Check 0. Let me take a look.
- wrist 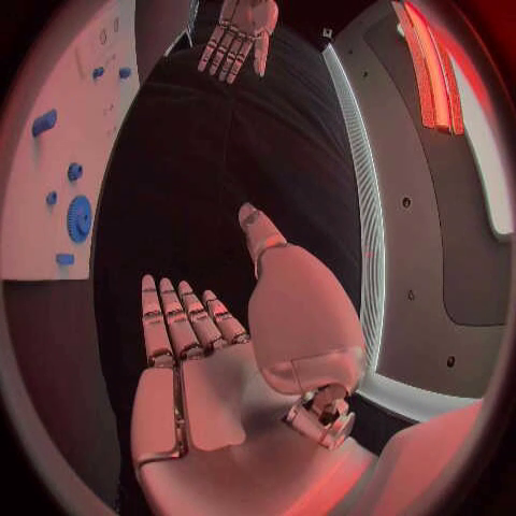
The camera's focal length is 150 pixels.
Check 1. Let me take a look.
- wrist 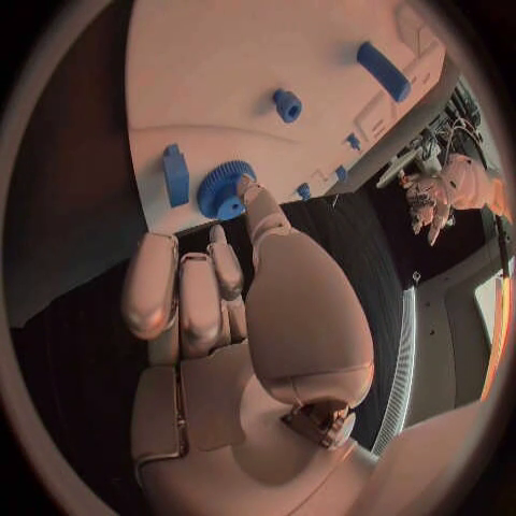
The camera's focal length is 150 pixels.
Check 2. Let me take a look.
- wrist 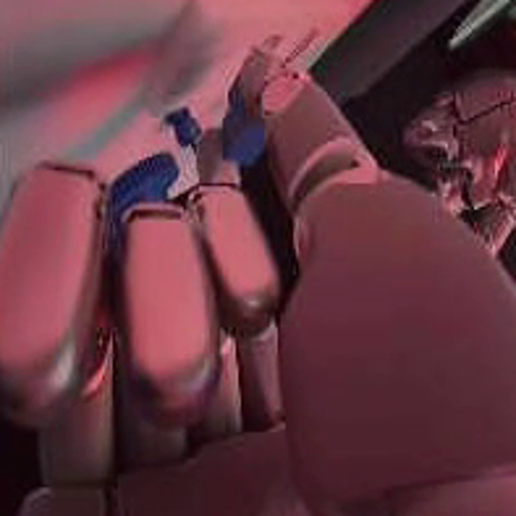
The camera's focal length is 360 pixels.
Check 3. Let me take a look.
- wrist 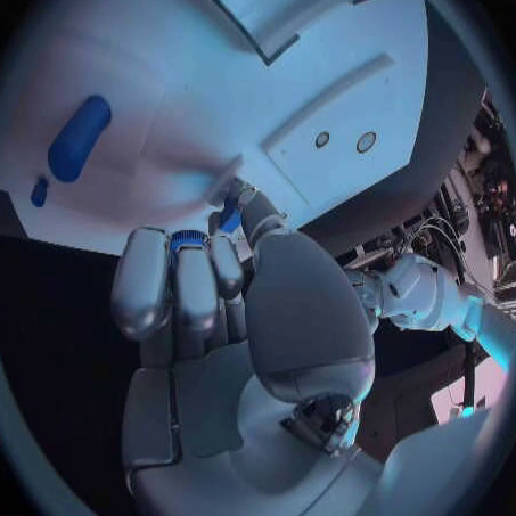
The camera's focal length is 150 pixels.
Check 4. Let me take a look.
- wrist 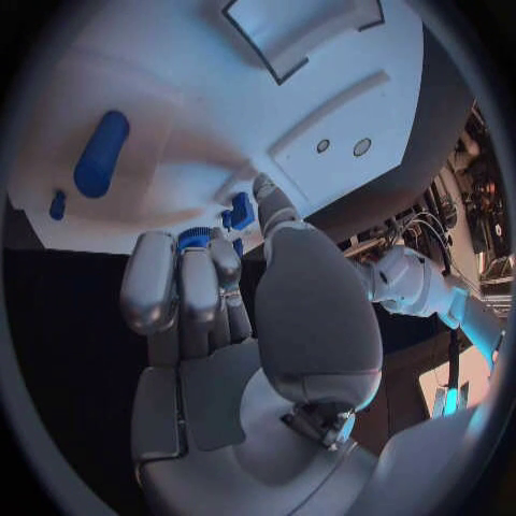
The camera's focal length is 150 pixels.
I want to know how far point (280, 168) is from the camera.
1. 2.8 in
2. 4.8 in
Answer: 2.
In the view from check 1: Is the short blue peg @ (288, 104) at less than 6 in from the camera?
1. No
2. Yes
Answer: 2.
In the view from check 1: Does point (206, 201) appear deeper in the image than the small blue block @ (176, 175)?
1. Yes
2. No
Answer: 1.
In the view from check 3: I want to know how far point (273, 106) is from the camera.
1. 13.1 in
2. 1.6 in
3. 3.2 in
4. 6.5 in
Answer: 3.
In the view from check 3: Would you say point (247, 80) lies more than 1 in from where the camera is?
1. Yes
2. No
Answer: 1.
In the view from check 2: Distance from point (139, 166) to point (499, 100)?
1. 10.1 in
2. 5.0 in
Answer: 1.
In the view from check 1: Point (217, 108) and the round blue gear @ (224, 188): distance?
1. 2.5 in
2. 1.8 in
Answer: 1.
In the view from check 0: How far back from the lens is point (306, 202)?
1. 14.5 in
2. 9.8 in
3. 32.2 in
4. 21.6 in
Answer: 3.
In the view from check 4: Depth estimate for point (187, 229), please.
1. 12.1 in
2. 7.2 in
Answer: 2.
